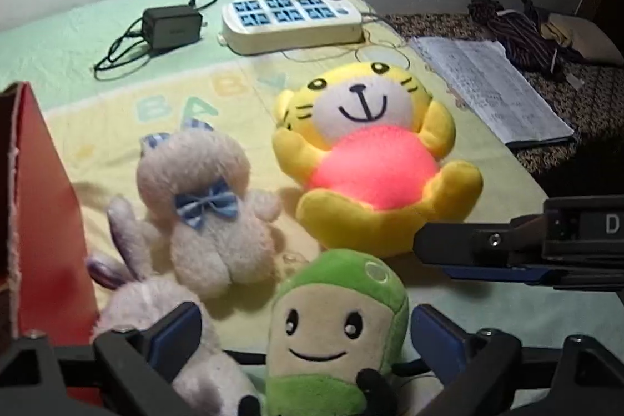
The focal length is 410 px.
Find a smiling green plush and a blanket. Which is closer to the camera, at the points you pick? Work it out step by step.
Smiling green plush: pixel (337, 334), depth ~ 19.4 cm
Blanket: pixel (187, 106), depth ~ 38.6 cm
Compare the depths: 19.4 < 38.6
Answer: smiling green plush
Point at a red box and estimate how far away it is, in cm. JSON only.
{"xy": [43, 195], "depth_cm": 19.9}
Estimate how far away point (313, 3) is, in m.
0.478
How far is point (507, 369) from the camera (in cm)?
7.8
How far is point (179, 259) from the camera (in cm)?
25.7
